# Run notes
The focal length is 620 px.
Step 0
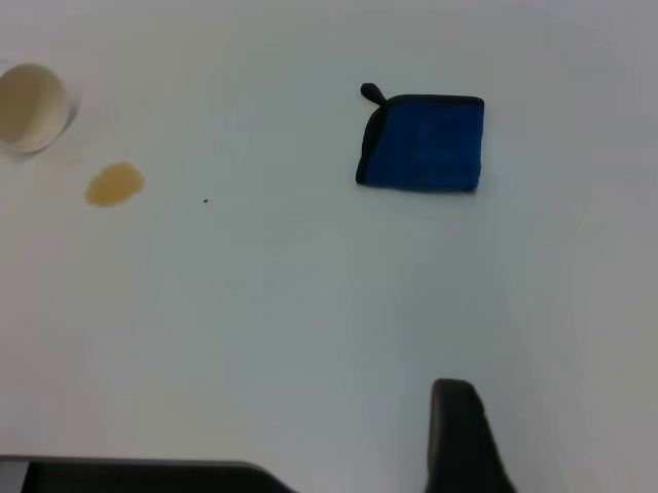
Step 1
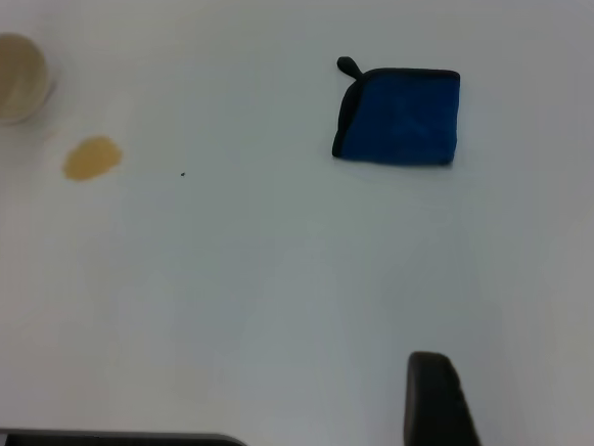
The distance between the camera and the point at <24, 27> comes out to 28.8 in.
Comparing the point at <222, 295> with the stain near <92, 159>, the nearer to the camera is the point at <222, 295>.
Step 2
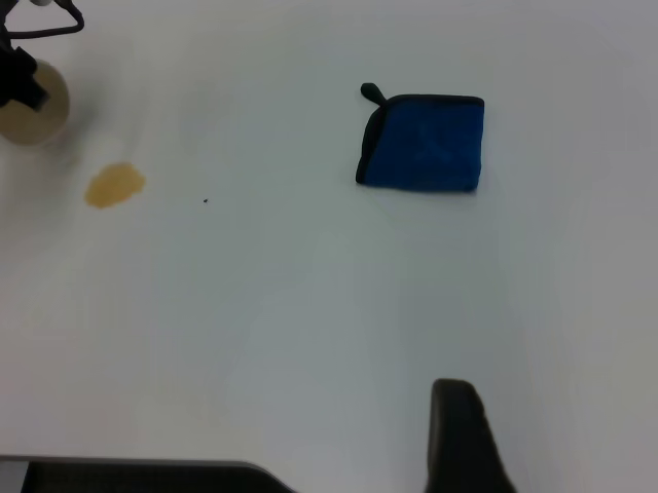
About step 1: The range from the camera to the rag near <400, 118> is 23.4 in.
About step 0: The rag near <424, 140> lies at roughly 23.5 in from the camera.
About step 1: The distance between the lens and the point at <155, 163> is 24.0 in.
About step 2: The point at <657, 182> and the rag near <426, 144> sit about 8.3 in from each other.
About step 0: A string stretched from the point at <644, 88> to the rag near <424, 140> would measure 9.4 in.
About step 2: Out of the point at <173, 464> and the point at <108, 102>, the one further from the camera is the point at <108, 102>.
